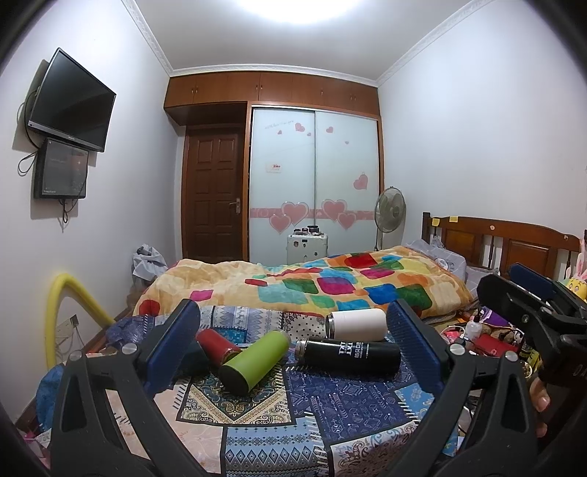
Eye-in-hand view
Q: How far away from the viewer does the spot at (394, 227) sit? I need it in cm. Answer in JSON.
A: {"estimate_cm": 198.7}
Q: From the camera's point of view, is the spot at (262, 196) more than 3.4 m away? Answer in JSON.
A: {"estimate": false}
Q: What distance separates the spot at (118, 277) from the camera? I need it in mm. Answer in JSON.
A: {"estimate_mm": 1337}
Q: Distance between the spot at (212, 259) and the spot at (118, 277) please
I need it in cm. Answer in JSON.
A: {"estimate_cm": 154.7}
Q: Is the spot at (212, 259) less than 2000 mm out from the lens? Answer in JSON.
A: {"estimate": false}
